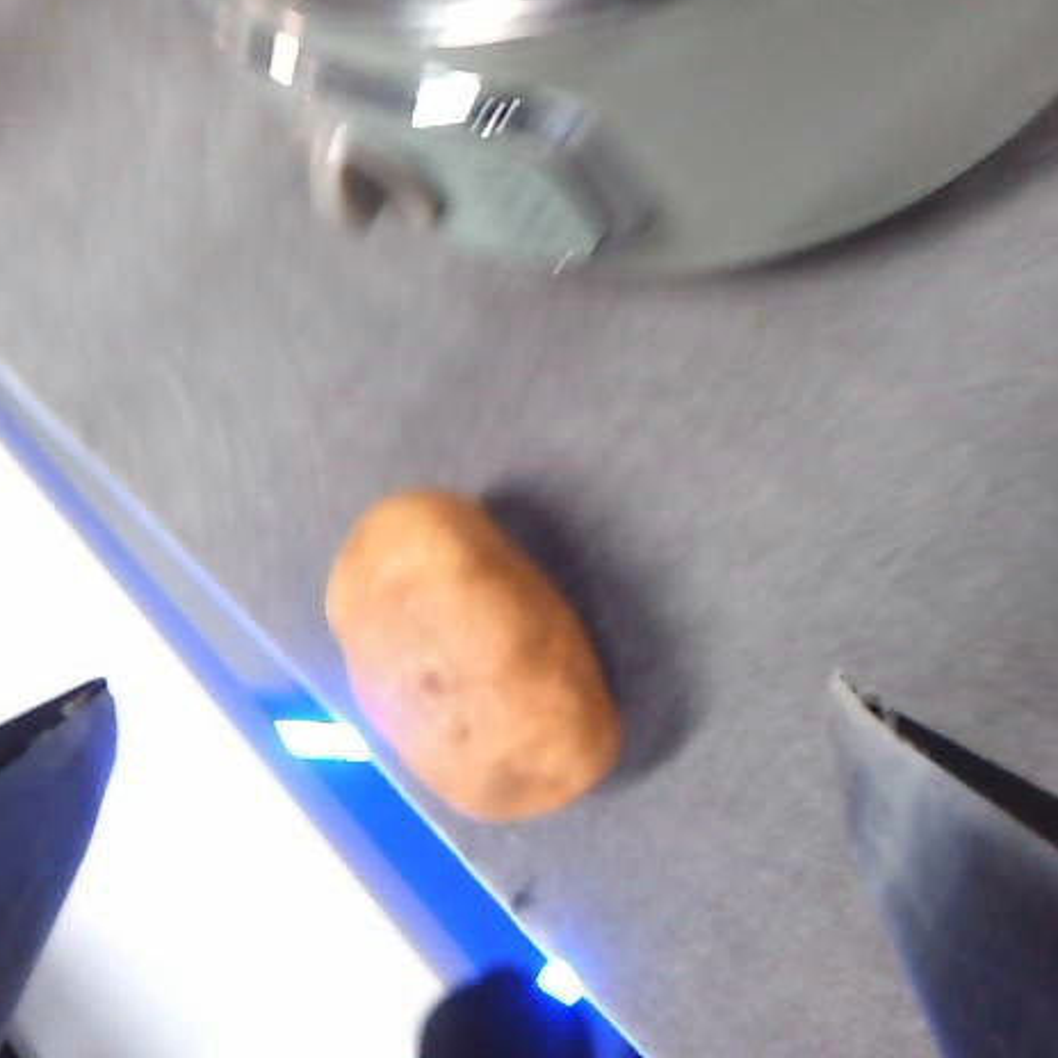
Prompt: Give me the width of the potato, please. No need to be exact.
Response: Best guess: 6 centimetres.

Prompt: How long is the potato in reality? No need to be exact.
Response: 9 centimetres.

